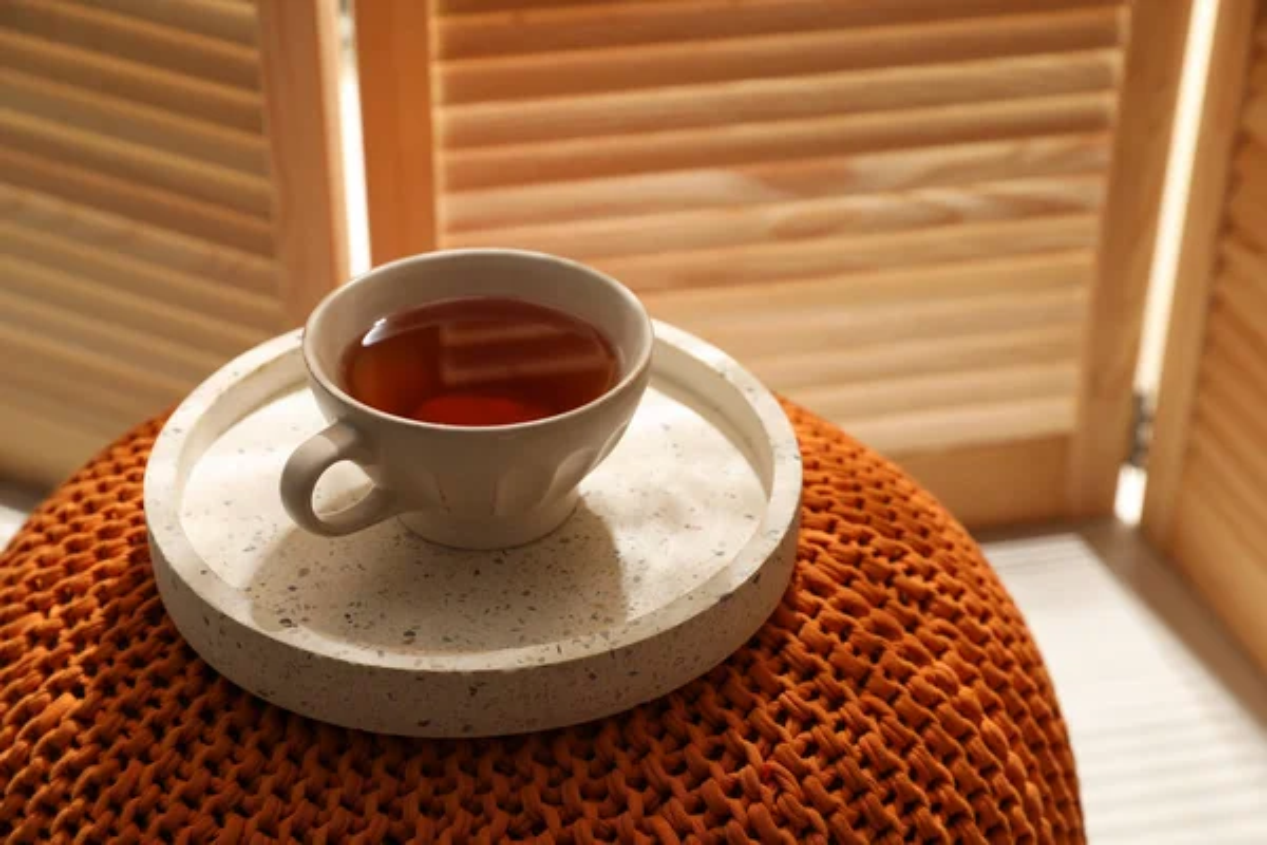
(1) Can you measure the tray rim at (467,664) to the white ceramic cup at (463,457)?
Solution: approx 60 mm
(2) Quick one: depth of the tray rim at (467,664)?
Solution: Roughly 702 mm from the viewpoint.
(3) Tell me how far into the scene the white ceramic cup at (463,457) sits, measured from the camera.
Solution: I'd estimate 720 mm.
(4) Report the point-to-point distance between the round tray at (476,609) and the cup rim at (509,427).
Solution: Roughly 60 mm in a straight line.
